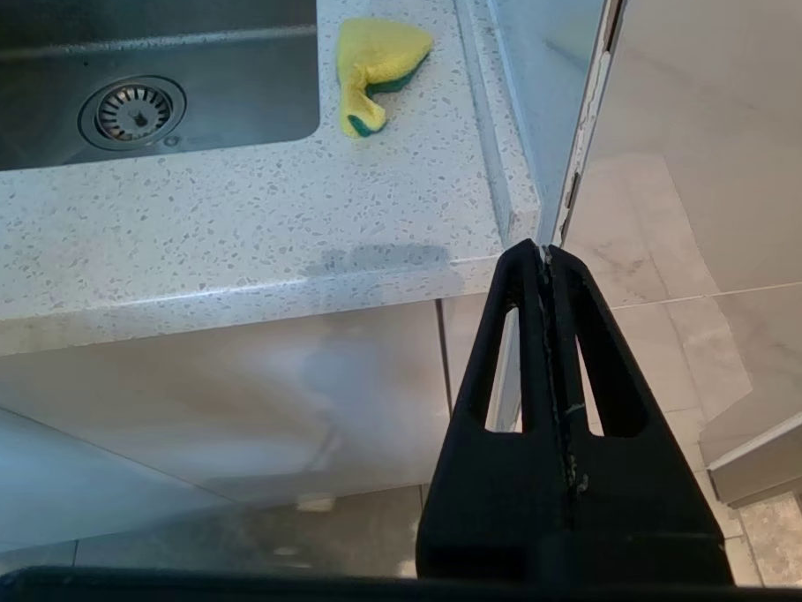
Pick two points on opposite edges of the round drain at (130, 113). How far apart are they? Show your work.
True span ≈ 11.2 cm
Endpoints: (82, 132), (182, 94)
Span in pixels = √((182 - 82)² + (132 - 94)²) = 107 px
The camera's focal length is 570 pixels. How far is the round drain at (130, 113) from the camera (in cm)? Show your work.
Distance = focal length × true span / span in pixels = 570 × 11.2 / 107 = 59.7 cm
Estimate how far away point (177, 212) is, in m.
0.316
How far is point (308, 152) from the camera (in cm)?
33.8
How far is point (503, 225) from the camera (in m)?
0.306
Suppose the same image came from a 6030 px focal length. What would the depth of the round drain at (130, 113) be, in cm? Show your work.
Distance = focal length × true span / span in pixels = 6030 × 11.2 / 107 = 631.2 cm
